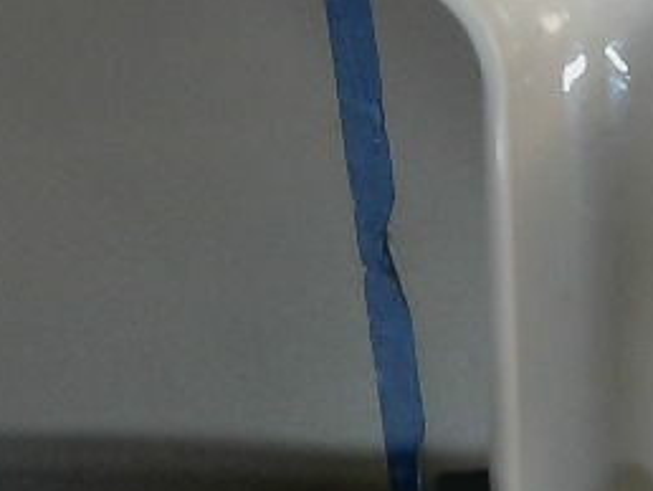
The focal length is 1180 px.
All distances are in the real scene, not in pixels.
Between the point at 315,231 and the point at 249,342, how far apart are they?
3.2 cm

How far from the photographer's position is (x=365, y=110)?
9.88 inches

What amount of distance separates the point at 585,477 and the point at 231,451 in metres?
0.150

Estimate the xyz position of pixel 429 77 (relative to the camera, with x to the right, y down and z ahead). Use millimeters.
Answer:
(21, -35, 244)

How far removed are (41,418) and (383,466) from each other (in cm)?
8.6

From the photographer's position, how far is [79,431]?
300 mm

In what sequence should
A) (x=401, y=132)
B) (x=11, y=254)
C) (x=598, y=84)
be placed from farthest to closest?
1. (x=11, y=254)
2. (x=401, y=132)
3. (x=598, y=84)

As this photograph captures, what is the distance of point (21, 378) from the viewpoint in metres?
0.301

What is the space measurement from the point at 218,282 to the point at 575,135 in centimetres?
14.0

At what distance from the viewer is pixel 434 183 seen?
25.1 centimetres

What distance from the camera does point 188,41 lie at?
261 mm

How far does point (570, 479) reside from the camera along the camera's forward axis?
0.487ft

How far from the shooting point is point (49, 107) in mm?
278

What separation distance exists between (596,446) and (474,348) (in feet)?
0.361

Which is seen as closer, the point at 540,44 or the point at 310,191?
the point at 540,44

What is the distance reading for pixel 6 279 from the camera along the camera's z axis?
0.295m

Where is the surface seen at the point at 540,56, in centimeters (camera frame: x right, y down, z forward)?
(2.7, -2.4, 14.9)

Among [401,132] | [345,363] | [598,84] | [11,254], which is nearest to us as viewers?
[598,84]

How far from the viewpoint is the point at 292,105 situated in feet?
0.842

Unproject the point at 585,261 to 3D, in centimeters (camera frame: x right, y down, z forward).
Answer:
(3.3, 0.2, 14.9)

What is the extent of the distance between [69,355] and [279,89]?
86 mm

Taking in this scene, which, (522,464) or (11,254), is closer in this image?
(522,464)

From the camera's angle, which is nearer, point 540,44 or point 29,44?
point 540,44
